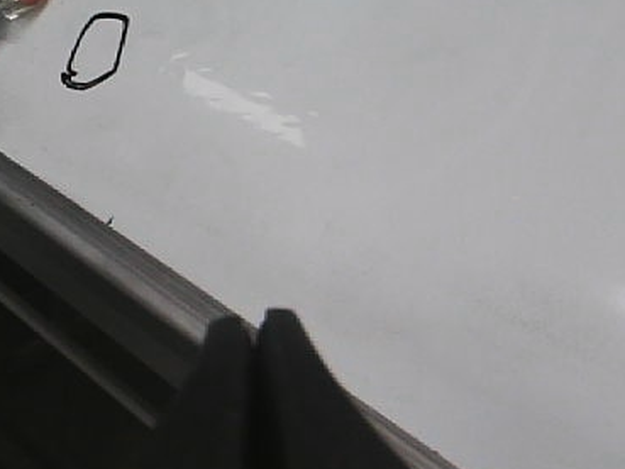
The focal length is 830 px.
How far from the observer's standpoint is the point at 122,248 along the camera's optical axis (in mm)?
362

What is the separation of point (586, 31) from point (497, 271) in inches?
3.58

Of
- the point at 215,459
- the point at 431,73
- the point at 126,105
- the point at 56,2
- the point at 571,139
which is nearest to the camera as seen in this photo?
the point at 215,459

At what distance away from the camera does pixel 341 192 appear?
326 mm

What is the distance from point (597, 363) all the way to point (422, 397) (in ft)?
0.192

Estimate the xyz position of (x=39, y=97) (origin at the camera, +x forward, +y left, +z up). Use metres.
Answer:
(0.401, 0.135, 0.068)

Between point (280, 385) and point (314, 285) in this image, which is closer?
point (280, 385)

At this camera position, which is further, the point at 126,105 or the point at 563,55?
the point at 126,105

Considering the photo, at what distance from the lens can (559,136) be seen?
0.966 ft

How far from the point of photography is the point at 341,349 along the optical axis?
315 mm

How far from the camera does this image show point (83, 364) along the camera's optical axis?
1.452ft

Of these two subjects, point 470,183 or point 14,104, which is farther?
point 14,104

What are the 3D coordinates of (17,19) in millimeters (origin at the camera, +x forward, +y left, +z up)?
(417, 154, 112)

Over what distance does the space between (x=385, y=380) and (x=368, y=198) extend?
67 millimetres

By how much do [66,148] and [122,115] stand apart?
0.034 meters

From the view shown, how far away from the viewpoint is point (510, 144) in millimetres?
301

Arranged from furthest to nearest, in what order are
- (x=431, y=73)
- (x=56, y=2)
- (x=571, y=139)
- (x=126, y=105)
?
(x=56, y=2) → (x=126, y=105) → (x=431, y=73) → (x=571, y=139)

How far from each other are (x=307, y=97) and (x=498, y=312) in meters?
0.115

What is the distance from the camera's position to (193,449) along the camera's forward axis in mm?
81

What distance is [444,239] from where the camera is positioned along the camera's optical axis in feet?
1.002

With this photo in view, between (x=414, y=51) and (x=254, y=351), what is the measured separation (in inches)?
9.48

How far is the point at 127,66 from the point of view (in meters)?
0.380

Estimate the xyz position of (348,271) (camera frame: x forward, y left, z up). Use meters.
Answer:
(0.319, -0.013, -0.014)
